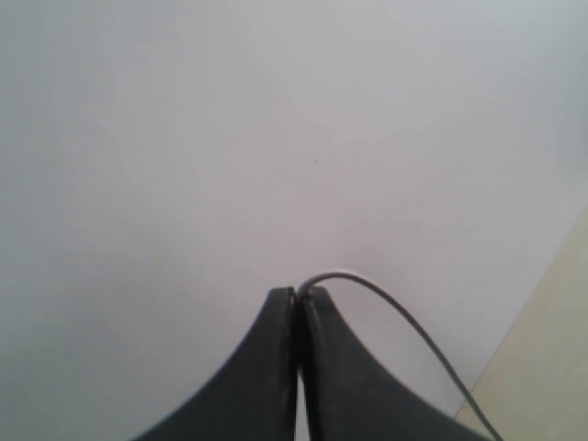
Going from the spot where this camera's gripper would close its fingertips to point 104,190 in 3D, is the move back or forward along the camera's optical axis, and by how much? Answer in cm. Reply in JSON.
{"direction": "forward", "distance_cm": 44.0}

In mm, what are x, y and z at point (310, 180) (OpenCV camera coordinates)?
(28, -30, 690)

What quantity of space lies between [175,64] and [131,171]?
15.3 cm

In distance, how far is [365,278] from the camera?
2.416ft

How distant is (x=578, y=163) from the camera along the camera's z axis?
999 mm

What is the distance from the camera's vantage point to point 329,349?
0.085m

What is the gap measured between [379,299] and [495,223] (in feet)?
0.981

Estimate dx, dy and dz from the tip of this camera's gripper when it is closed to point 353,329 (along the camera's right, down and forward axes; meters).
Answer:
(0.096, 0.175, 0.608)

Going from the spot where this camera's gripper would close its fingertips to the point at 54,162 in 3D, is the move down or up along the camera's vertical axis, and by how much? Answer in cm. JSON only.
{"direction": "up", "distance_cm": 7.7}

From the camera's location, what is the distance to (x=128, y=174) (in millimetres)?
573

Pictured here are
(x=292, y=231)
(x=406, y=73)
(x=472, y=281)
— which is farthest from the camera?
(x=472, y=281)

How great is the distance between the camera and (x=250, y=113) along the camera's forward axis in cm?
64.7

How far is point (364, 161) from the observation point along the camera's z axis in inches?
28.91

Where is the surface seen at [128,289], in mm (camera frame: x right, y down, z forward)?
(-205, 112, 569)

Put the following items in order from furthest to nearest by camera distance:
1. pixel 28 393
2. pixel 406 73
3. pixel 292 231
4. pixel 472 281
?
1. pixel 472 281
2. pixel 406 73
3. pixel 292 231
4. pixel 28 393

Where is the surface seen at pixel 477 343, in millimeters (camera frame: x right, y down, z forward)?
(347, 268, 857)

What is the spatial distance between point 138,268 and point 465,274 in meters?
0.580

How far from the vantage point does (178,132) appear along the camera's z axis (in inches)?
23.70

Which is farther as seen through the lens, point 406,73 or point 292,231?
point 406,73

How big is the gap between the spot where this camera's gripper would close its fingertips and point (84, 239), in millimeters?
497

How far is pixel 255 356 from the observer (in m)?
0.083

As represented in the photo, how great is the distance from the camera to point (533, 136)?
92.3 cm

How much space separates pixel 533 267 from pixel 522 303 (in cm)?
7.7

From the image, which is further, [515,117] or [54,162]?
[515,117]

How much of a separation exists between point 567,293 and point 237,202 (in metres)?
0.685

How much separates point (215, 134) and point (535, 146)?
0.671 m

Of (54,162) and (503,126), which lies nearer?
(54,162)
